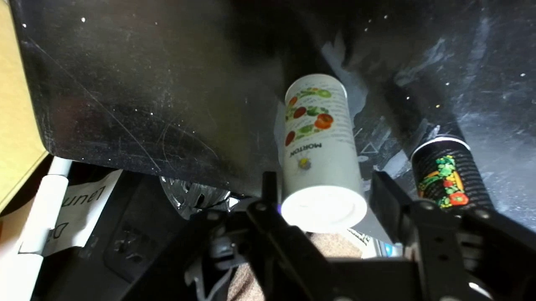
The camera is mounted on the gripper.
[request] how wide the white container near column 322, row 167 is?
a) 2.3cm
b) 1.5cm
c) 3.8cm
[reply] c
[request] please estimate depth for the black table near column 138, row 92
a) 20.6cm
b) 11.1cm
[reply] a
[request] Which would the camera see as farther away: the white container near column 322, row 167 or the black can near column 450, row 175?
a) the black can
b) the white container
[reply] a
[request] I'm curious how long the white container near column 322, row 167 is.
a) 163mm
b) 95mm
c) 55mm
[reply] b
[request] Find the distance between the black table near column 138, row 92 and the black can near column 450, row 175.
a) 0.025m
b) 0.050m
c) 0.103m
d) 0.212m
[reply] d
